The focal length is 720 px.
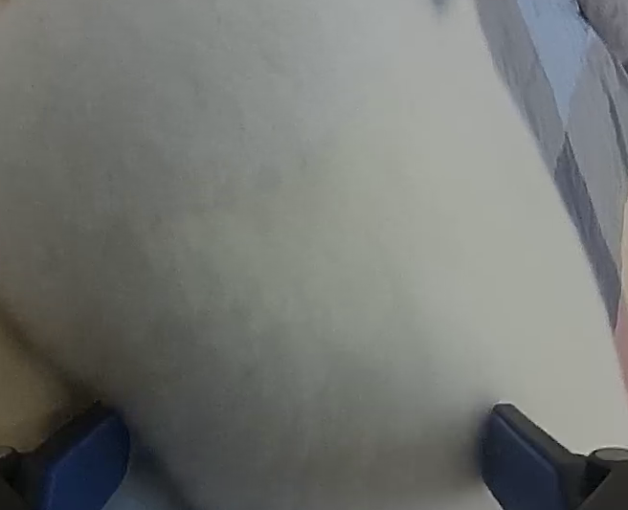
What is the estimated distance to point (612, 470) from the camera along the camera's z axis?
9.7cm

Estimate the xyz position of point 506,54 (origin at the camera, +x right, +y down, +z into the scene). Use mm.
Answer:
(137, -143, 486)

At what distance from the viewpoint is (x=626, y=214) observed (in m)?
0.718

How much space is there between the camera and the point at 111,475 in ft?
0.408

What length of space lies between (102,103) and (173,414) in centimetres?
5.9

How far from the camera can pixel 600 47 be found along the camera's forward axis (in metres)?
0.719

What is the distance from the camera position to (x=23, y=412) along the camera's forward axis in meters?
0.139

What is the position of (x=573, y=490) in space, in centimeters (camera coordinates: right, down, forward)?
(4.1, 3.7, 10.3)

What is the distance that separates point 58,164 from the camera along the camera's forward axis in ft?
0.397

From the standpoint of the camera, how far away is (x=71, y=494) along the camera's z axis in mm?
106

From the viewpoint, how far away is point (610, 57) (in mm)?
731

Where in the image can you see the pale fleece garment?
(232, 186)
